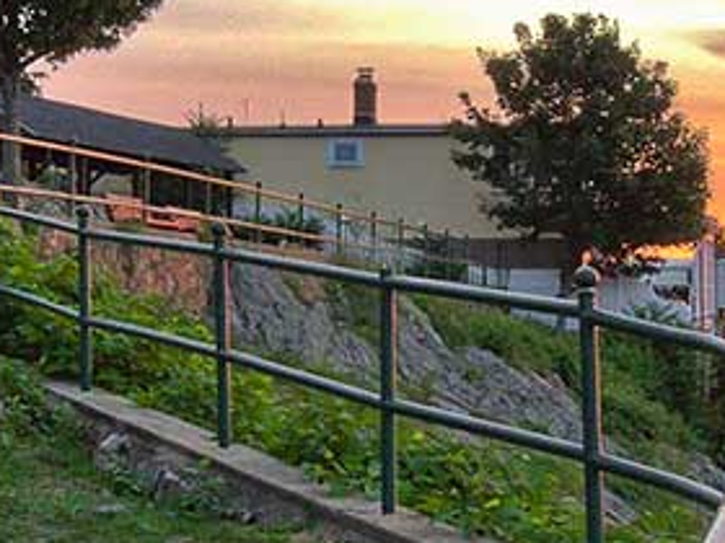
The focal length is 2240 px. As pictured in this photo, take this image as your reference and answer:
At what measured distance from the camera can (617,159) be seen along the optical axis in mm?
52263

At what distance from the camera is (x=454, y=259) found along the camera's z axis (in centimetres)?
4792

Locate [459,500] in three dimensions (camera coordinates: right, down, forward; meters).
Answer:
(0.41, 0.89, 8.75)

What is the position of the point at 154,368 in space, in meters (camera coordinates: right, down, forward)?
(-1.00, 0.49, 11.74)

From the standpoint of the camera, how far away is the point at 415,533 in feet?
24.1

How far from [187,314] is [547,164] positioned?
123ft

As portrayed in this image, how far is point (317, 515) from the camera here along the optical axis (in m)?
7.90

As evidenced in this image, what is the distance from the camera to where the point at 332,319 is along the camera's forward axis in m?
29.6

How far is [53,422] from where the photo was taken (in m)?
10.5

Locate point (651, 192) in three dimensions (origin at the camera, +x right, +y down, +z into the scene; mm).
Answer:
(6947, -1858, 52345)

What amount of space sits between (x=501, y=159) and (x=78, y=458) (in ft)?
146

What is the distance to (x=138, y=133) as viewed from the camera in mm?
48983

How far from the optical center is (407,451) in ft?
32.4

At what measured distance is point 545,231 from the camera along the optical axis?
2085 inches

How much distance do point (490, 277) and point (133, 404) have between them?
4016cm

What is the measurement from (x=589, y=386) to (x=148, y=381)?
562cm
